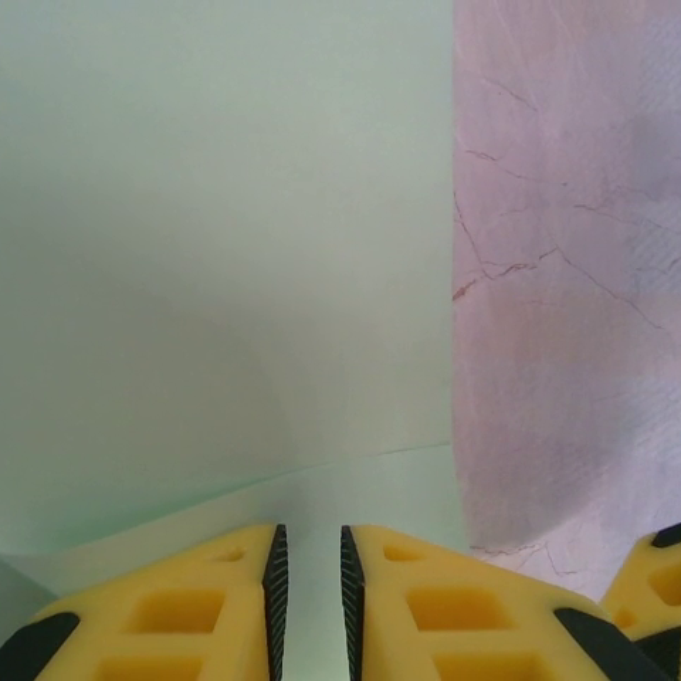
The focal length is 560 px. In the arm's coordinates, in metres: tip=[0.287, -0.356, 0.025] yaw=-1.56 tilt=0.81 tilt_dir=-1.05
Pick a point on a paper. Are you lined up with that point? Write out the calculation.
Paper: at (176, 209)
Spot straight below the gripper: (287, 540)
Offset right in the picture ≈ -0.020 m
Offset up in the picture ≈ 0.055 m
Picture right, in the arm's axes = (cos(yaw), sin(yaw)) = (cos(-1.56), sin(-1.56)) = (0.011, -1.000)
Picture up, in the arm's axes = (-sin(yaw), cos(yaw)) = (1.000, 0.011)
Move = offset right × picture right + offset up × picture up = -0.020 × (0.011, -1.000) + 0.055 × (1.000, 0.011) = (0.055, 0.021) m
New position = tip + move = (0.287, -0.356) + (0.055, 0.021) = (0.342, -0.335) m
Length of the move = √(0.055² + 0.021²) = 0.059 m
Lined up (within 0.02 m)? 0.059 ≥ 0.02, so no
